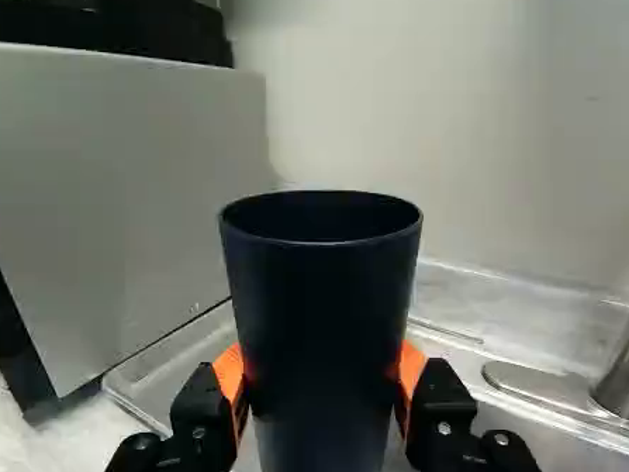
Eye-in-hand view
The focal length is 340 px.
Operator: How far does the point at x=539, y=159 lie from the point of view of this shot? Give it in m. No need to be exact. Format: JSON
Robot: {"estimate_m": 0.41}
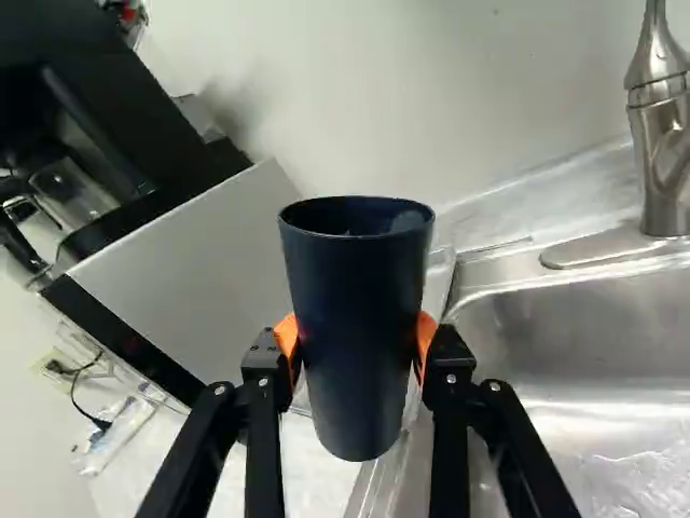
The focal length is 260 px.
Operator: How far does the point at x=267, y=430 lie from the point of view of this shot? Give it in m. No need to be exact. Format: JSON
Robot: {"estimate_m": 0.10}
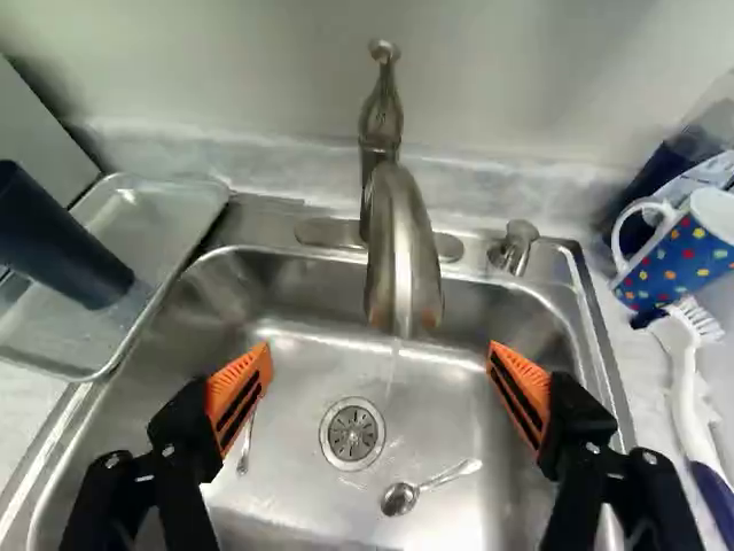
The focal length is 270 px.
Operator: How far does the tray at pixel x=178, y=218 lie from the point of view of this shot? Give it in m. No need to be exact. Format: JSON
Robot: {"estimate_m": 0.44}
